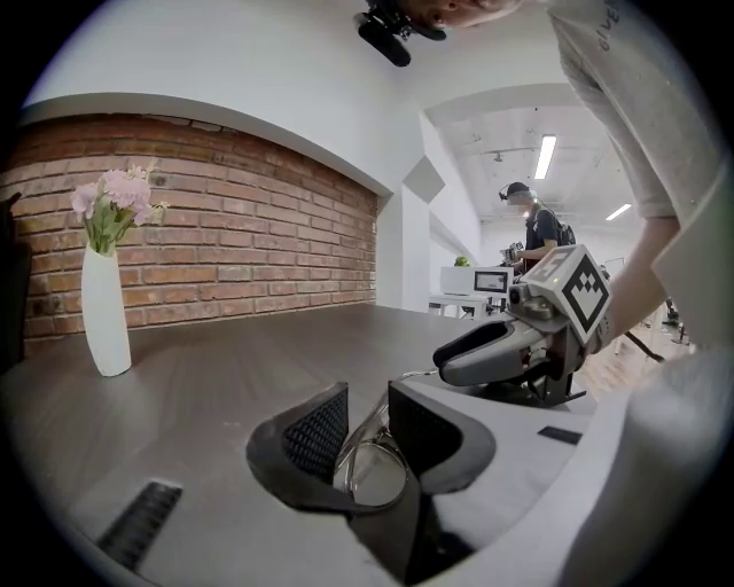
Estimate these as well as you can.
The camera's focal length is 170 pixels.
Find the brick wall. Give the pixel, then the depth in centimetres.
229,218, 48 cm
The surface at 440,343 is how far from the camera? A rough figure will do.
around 35 cm
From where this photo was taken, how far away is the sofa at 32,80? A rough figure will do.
There isn't a sofa in this view.
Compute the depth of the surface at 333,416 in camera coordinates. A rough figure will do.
around 8 cm
